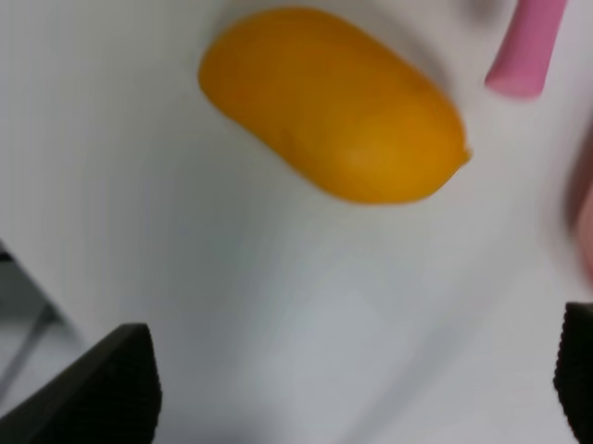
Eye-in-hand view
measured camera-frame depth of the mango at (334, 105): 24.9 cm
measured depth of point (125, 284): 30.9 cm
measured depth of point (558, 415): 35.0 cm
